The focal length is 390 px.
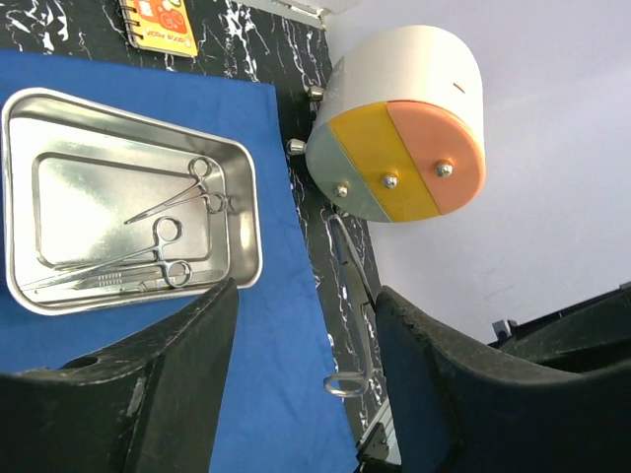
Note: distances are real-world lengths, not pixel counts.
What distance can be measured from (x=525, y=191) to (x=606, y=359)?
0.522m

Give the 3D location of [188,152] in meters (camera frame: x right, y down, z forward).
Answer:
(-0.130, -0.094, 0.419)

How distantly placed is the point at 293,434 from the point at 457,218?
1.574 feet

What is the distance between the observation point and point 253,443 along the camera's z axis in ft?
1.477

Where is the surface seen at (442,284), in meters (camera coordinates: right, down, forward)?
(0.272, 0.092, 0.785)

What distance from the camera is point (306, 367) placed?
21.40 inches

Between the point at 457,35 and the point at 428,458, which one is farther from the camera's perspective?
the point at 457,35

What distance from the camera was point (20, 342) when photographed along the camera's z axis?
0.276m

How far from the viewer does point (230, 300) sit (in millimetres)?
134

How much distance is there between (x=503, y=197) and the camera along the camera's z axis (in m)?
0.680

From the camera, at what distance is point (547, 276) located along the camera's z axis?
2.234 feet

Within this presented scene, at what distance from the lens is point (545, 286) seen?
0.687 meters

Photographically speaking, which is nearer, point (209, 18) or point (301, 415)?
point (209, 18)

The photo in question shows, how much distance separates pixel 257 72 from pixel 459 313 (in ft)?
1.948

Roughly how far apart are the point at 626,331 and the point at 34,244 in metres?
0.384

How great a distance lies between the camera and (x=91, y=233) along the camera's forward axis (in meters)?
0.327

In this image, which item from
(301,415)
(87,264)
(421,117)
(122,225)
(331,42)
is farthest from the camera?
(331,42)
